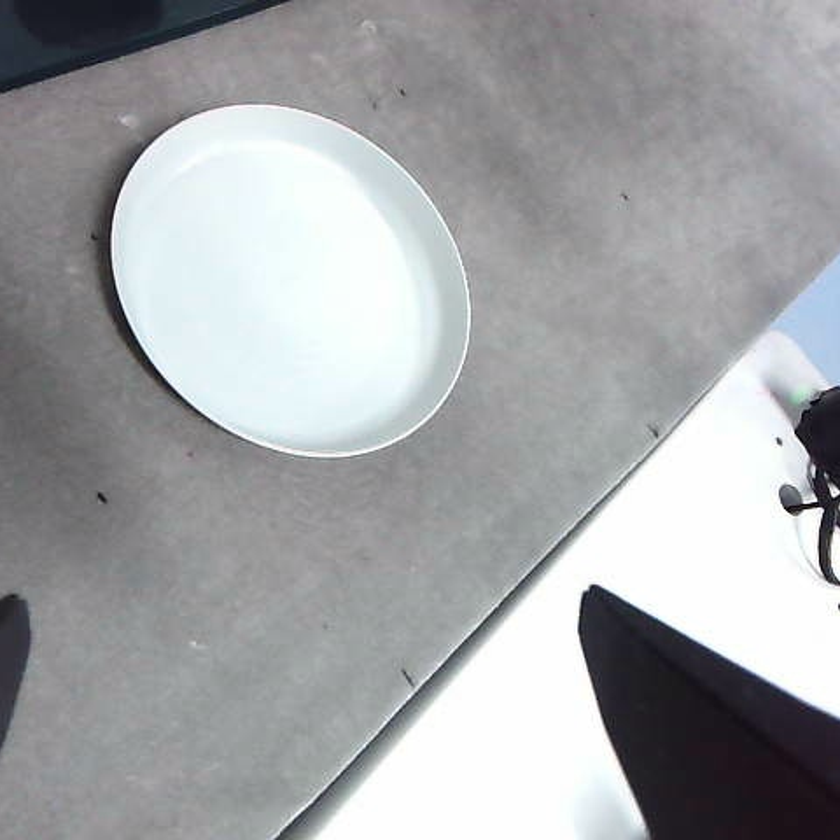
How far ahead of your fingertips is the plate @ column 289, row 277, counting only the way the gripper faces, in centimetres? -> ~29.5 cm
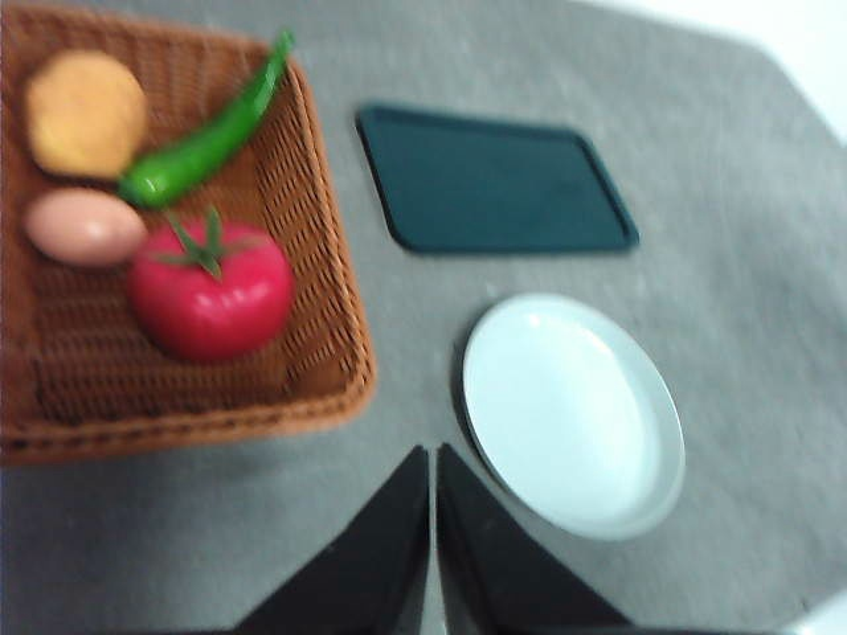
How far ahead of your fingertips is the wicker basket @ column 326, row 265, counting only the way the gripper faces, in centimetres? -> ~24.3 cm
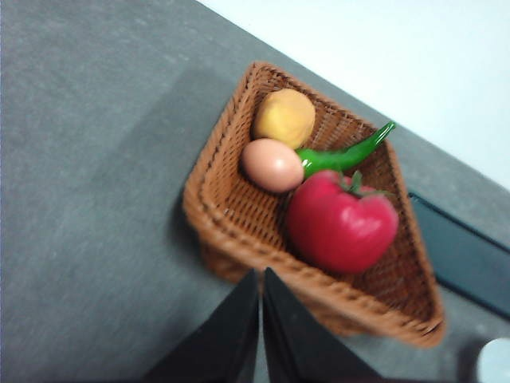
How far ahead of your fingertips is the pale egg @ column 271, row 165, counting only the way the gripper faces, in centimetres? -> ~19.4 cm
